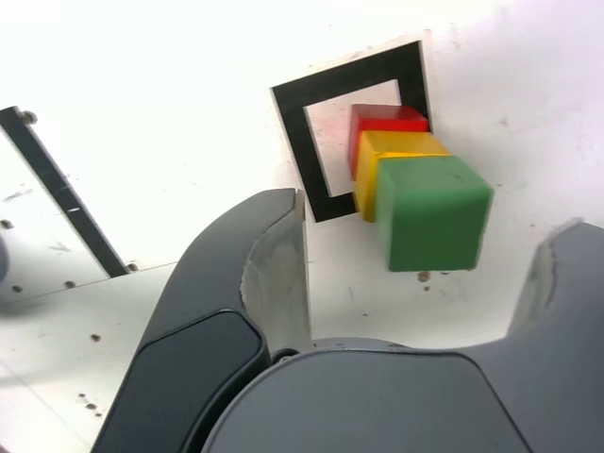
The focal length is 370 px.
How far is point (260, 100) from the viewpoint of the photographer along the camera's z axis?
9.64 inches

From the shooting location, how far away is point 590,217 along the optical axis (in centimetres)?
28.4

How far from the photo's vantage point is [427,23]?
0.22 meters

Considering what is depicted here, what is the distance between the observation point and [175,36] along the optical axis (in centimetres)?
22.6

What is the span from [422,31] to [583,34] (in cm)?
9.8

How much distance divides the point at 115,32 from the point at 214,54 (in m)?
0.06

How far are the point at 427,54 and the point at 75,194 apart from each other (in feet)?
0.89

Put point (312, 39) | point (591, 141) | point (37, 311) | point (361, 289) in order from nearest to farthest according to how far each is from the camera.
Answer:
point (312, 39)
point (591, 141)
point (361, 289)
point (37, 311)

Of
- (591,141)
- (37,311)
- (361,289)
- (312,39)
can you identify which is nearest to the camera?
(312,39)

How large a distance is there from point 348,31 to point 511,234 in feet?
0.66

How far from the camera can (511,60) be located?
0.755 ft

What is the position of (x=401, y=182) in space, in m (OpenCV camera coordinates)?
(0.043, -0.018, 0.153)

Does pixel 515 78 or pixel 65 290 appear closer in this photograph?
pixel 515 78

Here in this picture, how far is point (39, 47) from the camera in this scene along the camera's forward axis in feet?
0.76

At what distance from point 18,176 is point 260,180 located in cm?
18.3

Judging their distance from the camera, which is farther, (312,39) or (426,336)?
(426,336)

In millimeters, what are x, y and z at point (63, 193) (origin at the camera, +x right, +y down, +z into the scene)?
(-182, -26, 282)

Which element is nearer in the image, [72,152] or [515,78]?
[515,78]

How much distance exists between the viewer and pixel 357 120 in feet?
0.73

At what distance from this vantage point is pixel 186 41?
0.23 metres

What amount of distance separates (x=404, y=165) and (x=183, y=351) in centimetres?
13.3

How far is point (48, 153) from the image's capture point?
10.47 inches

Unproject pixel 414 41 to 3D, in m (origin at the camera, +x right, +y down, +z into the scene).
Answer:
(0.071, -0.114, 0.226)
